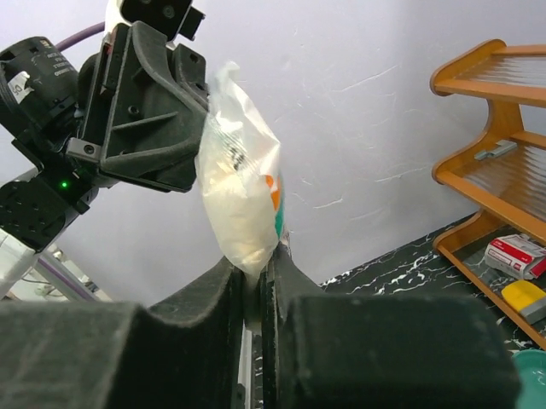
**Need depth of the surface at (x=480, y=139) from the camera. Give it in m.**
I'd estimate 0.513 metres.

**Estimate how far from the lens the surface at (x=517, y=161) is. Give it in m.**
Looks like 0.472 metres.

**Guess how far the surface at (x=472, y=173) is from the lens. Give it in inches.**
About 19.9 inches from the camera.

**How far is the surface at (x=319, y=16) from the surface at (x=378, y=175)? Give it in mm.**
Best guess: 296 millimetres.

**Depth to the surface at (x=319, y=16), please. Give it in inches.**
20.6 inches.

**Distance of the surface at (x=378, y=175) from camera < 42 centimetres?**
no

